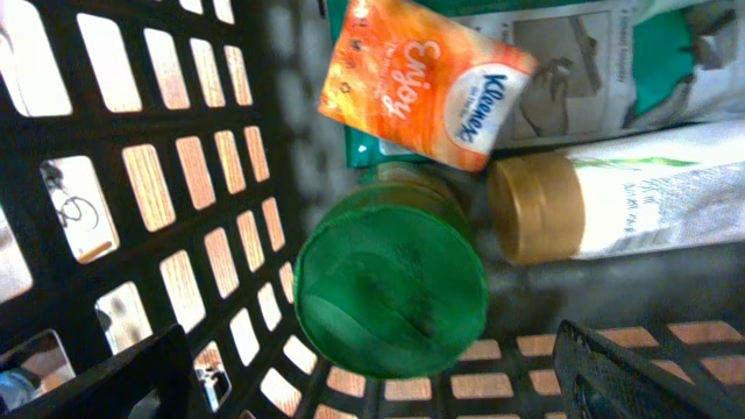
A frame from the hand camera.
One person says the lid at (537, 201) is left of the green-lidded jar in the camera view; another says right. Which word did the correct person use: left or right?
Right
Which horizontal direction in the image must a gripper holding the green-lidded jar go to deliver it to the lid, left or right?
Right
